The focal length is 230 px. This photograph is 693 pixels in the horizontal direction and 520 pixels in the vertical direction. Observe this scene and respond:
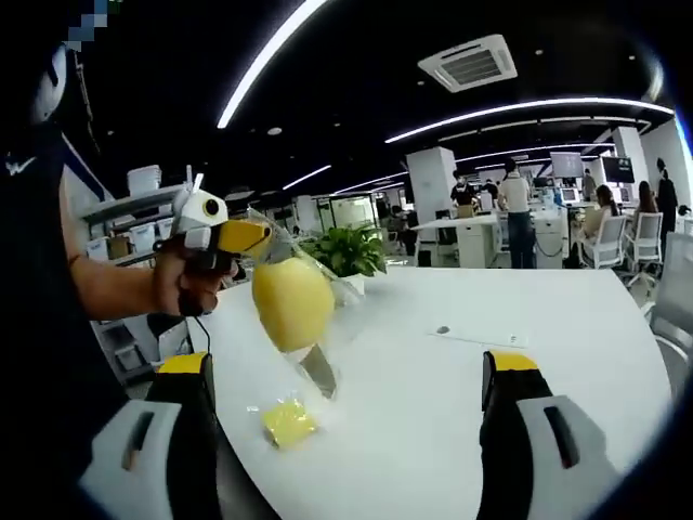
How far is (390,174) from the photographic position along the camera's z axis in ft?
19.158

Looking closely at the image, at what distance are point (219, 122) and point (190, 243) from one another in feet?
9.675

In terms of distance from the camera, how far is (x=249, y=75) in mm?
1454

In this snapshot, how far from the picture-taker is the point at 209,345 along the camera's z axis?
2.428 ft

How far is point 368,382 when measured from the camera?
457mm

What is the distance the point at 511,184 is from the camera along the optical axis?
2.037 meters

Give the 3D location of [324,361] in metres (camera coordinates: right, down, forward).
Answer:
(-0.019, 0.085, 0.170)

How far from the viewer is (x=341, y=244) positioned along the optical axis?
875mm

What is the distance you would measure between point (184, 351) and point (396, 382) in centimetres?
124.8

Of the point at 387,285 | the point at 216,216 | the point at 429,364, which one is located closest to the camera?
the point at 216,216

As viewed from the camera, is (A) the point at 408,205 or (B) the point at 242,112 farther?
(A) the point at 408,205

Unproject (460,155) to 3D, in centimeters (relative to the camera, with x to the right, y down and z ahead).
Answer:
(331.9, -296.4, 567.9)

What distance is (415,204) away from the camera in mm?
5805

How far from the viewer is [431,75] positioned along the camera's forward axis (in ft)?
5.609

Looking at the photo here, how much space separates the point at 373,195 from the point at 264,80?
4.065 metres

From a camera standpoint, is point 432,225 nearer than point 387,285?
No

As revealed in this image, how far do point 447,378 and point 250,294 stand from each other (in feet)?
4.449

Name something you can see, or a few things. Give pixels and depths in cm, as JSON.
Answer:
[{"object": "white table", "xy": [449, 374], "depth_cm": 41.4}, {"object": "yellow silicone block", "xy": [292, 302], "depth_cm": 15.6}]
